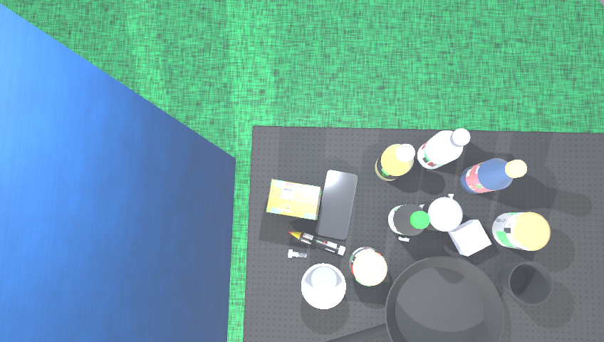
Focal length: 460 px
Depth check: is the spot at pixel (444, 271) in front of the bottle at (443, 148) from the camera's point of view?
Nope.
Tell me the distance from the viewpoint to the box at (294, 199). Give it in inches.
33.6
Estimate depth: the can at (442, 214). Give it in inches.
34.4
